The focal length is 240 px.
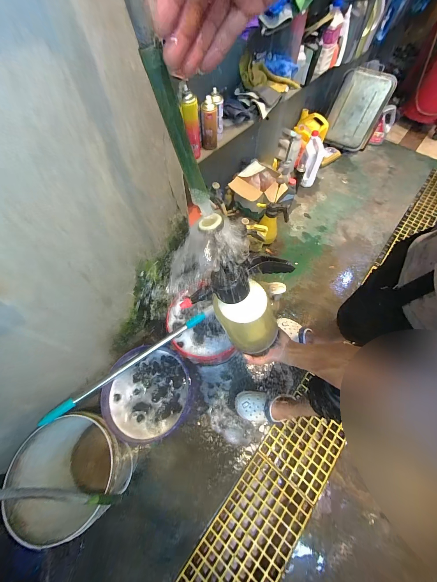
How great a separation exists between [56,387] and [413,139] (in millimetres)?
2770

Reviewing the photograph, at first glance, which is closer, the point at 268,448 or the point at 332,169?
the point at 268,448

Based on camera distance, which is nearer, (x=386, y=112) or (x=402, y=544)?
(x=402, y=544)

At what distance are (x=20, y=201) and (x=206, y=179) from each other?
1160 millimetres

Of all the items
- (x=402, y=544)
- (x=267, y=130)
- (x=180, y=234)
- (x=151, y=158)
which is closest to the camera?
(x=151, y=158)

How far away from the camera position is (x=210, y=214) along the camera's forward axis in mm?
359

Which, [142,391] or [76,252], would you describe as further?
[142,391]

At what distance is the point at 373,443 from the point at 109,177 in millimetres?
1387

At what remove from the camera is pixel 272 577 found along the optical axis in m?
0.878

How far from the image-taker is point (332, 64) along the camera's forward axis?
1238 mm

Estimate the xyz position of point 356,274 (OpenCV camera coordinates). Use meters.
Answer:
(0.807, -0.107, 1.367)

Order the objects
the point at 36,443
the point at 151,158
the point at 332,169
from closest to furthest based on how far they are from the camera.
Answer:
the point at 151,158, the point at 36,443, the point at 332,169

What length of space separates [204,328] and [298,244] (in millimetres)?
904

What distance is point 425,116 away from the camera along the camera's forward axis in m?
1.721

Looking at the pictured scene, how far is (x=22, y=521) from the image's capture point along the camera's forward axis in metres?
0.704

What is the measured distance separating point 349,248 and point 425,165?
3.547ft

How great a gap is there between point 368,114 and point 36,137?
6.762 feet

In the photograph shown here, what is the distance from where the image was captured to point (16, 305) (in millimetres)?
440

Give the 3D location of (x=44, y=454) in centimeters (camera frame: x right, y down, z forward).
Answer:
(-58.9, 55.0, 84.5)

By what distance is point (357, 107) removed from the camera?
5.053ft

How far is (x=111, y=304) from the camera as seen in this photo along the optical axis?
656 mm

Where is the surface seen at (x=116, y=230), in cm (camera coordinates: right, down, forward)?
(-21.9, -13.5, 50.2)

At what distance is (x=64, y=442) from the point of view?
2.979 feet
